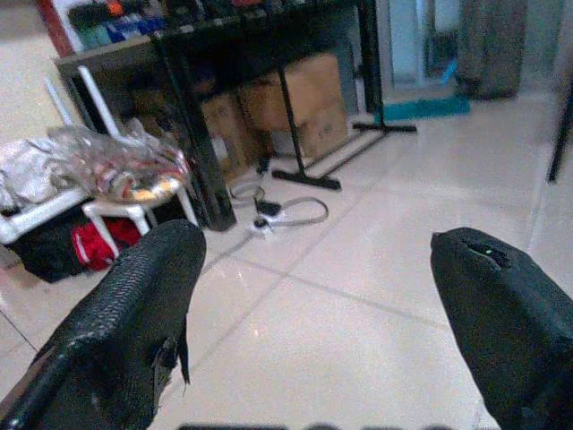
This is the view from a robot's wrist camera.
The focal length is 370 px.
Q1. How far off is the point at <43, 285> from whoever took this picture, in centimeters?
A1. Maybe 123.9 cm.

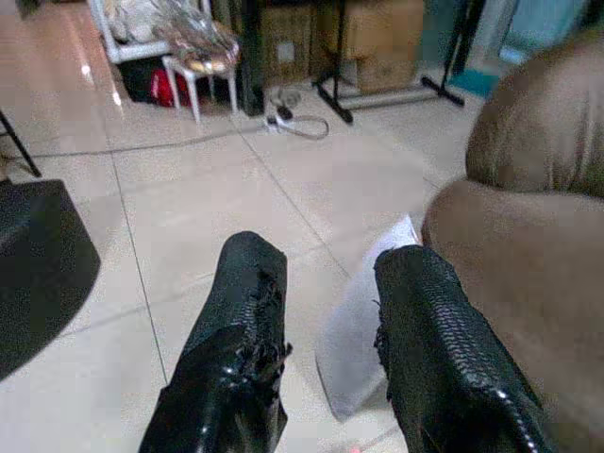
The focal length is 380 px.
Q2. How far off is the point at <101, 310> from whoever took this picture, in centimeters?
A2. Maybe 100.7 cm.

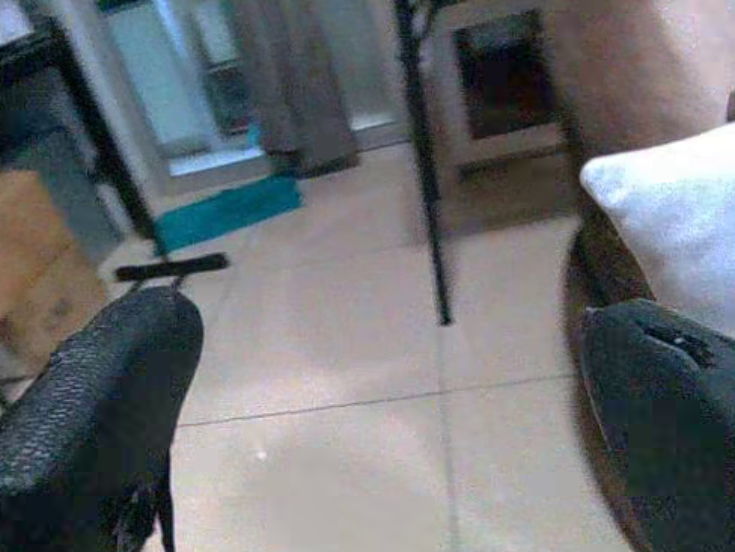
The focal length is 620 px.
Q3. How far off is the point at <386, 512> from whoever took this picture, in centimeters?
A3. Maybe 91.2 cm.

